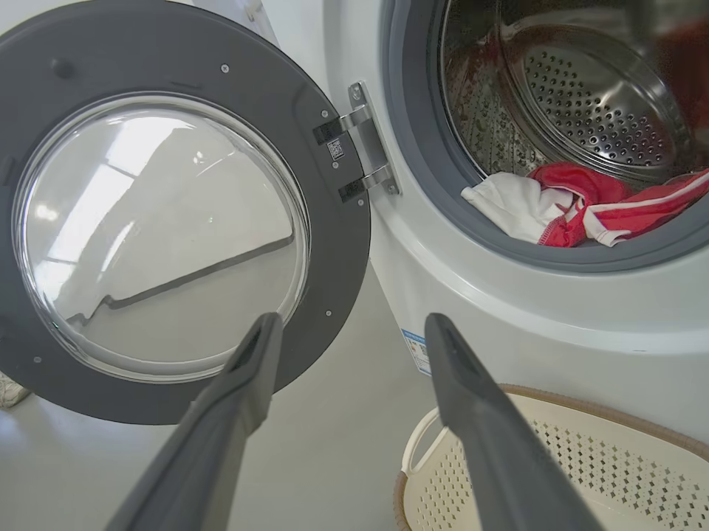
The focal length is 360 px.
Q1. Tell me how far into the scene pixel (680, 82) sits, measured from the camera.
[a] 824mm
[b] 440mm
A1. b

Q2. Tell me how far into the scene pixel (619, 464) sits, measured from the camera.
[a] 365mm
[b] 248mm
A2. a

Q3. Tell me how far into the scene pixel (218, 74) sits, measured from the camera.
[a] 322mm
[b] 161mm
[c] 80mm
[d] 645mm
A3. a

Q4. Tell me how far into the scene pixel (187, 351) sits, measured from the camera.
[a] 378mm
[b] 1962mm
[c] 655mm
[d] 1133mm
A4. a

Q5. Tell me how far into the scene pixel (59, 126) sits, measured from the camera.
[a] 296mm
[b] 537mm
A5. a

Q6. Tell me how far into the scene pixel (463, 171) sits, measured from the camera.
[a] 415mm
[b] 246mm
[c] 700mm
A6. a

